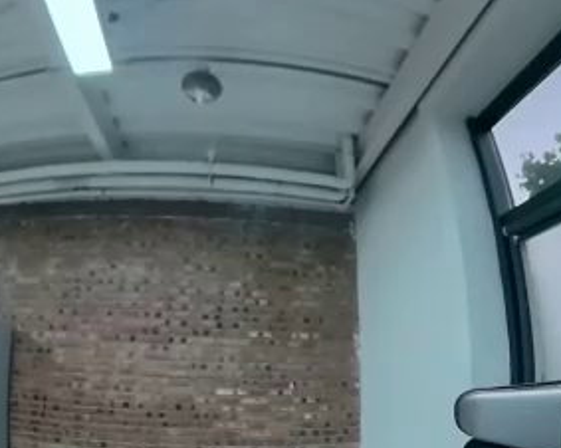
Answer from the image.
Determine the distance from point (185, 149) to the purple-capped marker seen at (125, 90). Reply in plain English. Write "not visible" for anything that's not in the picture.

not visible

I want to know how far point (230, 320) is from point (351, 119). Reply in plain English.

Best guess: 1.58 metres.

Estimate the real-world distance between point (72, 373) and point (326, 207). Reply in plain English.

2.21 metres or so.

Give me the range from the camera to the brick wall seen at (171, 341). Reply in plain English. Write "not visible" for anything that's not in the picture.

Close to 1.80 metres.

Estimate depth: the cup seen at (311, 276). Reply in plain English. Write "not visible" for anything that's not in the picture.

not visible

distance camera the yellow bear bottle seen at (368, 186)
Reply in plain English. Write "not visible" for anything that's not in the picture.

not visible

